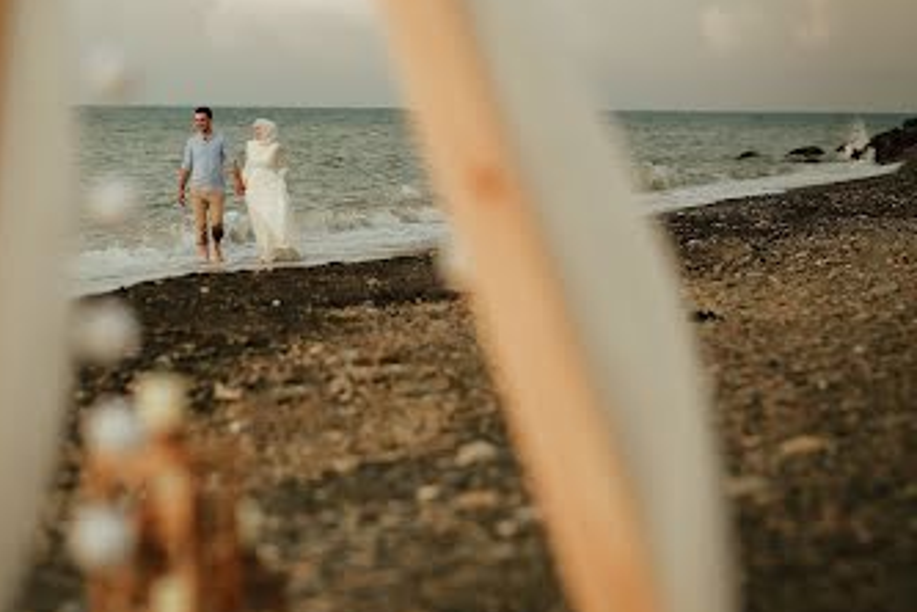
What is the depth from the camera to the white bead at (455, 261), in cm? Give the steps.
Opposite edges: (445, 236), (467, 291)
Real size across the line of sight ≈ 14.9 cm
Apparent size = sqrt((467 - 445)^2 + (291 - 236)^2) = 59 px
Focal length ≈ 1430 px
Distance from the camera = focal length * real size / apparent size = 1430 * 14.9 / 59 = 361.1 cm
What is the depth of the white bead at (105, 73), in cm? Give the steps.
Opposite edges: (107, 43), (108, 102)
Real size across the line of sight ≈ 15.2 cm
Apparent size = sqrt((108 - 107)^2 + (102 - 43)^2) = 59 px
Distance from the camera = focal length * real size / apparent size = 1430 * 15.2 / 59 = 368.4 cm
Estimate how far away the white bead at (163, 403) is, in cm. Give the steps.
Opposite edges: (161, 372), (161, 434)
Real size across the line of sight ≈ 17.6 cm
Apparent size = 434 - 372 = 62 px
Distance from the camera = focal length * real size / apparent size = 1430 * 17.6 / 62 = 405.9 cm
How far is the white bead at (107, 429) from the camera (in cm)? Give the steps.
Opposite edges: (81, 430), (141, 430)
Real size across the line of sight ≈ 15.9 cm
Apparent size = 141 - 81 = 60 px
Distance from the camera = focal length * real size / apparent size = 1430 * 15.9 / 60 = 378.9 cm
